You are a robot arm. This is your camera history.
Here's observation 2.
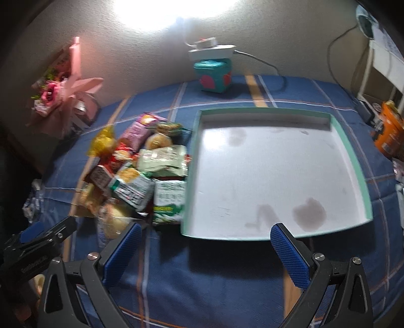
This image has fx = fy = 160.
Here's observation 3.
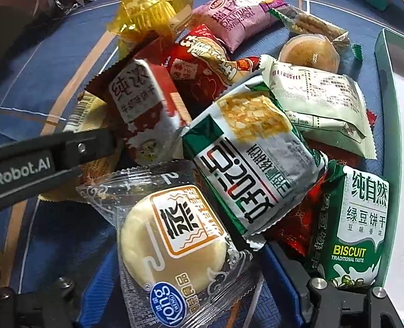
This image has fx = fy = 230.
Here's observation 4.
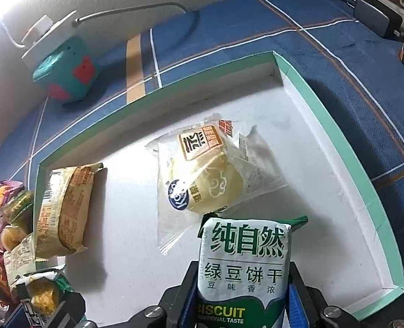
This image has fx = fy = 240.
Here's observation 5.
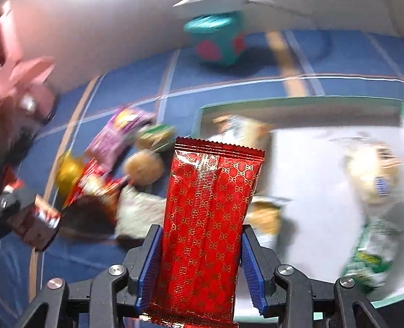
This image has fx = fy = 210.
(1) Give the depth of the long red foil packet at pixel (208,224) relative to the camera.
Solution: About 10.7 cm
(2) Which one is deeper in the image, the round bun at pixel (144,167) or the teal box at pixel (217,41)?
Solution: The teal box
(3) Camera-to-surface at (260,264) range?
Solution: About 8.0 cm
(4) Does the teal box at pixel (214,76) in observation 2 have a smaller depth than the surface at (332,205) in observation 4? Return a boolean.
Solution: False
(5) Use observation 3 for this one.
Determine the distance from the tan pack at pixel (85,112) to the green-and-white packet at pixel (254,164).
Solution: About 11.9 cm
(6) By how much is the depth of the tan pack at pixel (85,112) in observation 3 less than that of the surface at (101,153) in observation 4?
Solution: 10.4 cm
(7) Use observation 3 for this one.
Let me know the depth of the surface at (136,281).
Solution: About 9.5 cm
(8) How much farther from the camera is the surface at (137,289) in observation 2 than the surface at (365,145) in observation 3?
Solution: 5.6 cm
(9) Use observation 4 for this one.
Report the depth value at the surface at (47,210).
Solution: About 18.0 cm
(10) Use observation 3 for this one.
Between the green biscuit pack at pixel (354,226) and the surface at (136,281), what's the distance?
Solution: About 10.9 cm
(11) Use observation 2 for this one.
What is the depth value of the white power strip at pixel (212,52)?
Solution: About 28.4 cm
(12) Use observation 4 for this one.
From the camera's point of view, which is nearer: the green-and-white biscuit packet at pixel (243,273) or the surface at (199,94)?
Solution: The green-and-white biscuit packet at pixel (243,273)
